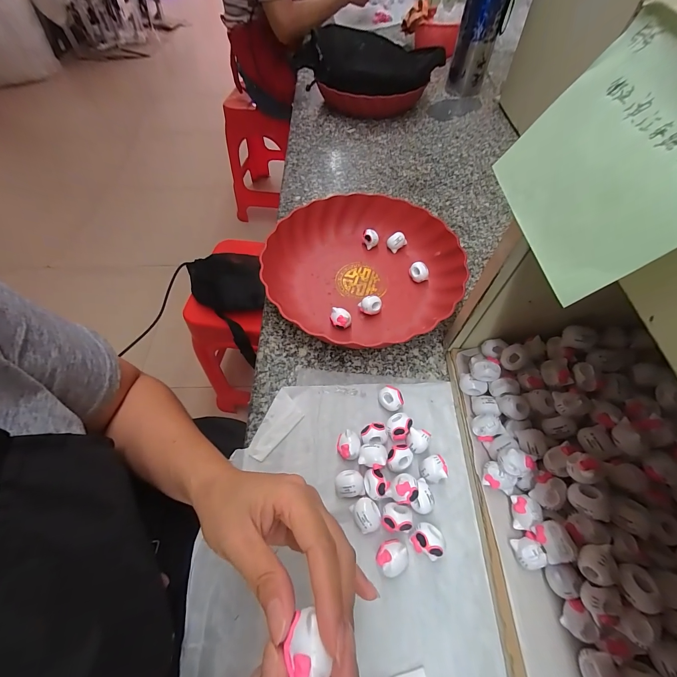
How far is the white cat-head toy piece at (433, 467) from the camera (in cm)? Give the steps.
Endpoints: (433, 454), (433, 483)
Real size ≈ 2.6 cm
Size in the image = 483 - 454 = 29 px
Focal length ≈ 310 px
Distance from the camera = focal length * real size / size in the image = 310 * 2.6 / 29 = 27.8 cm
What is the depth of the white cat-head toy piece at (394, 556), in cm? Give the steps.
Endpoints: (392, 539), (392, 578)
Real size ≈ 3.1 cm
Size in the image = 578 - 539 = 39 px
Distance from the camera = focal length * real size / size in the image = 310 * 3.1 / 39 = 24.6 cm
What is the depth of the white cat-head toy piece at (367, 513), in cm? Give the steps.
Endpoints: (360, 497), (373, 532)
Real size ≈ 3.1 cm
Size in the image = sqrt((373 - 360)^2 + (532 - 497)^2) = 37 px
Distance from the camera = focal length * real size / size in the image = 310 * 3.1 / 37 = 26.0 cm
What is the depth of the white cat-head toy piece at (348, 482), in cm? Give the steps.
Endpoints: (334, 485), (364, 485)
Real size ≈ 2.7 cm
Size in the image = 364 - 334 = 30 px
Distance from the camera = focal length * real size / size in the image = 310 * 2.7 / 30 = 27.9 cm
